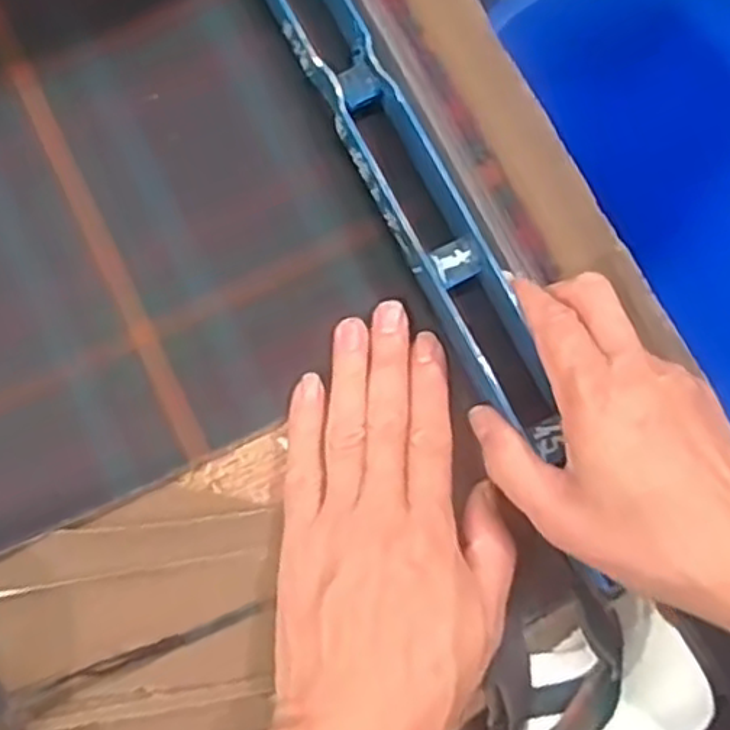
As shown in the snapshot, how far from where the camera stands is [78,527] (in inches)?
14.85

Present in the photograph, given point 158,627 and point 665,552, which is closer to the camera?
point 665,552

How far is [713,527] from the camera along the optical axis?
0.329 metres

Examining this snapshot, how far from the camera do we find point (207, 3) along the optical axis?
0.397 meters

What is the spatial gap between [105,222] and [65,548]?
0.151 metres

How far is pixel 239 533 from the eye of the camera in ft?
1.295

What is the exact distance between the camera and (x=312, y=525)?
382 millimetres

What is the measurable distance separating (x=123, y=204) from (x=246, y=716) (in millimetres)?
240

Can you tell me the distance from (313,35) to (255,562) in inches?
10.24

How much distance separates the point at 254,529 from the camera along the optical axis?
396mm

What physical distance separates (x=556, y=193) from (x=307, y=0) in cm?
16.4

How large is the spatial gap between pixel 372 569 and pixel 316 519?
3.5 cm

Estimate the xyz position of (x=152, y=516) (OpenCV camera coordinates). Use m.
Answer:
(-0.098, 0.067, 0.386)

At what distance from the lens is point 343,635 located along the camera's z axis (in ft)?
1.158

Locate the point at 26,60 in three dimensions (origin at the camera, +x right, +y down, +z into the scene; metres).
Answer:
(-0.174, -0.156, 0.391)

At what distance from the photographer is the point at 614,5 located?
1004 millimetres

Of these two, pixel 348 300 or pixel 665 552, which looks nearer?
pixel 665 552

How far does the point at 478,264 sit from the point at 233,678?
0.217 m

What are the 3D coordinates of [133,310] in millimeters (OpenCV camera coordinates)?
(-112, -28, 388)

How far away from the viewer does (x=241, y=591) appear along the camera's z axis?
39.1 cm

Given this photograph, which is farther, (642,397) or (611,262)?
(611,262)
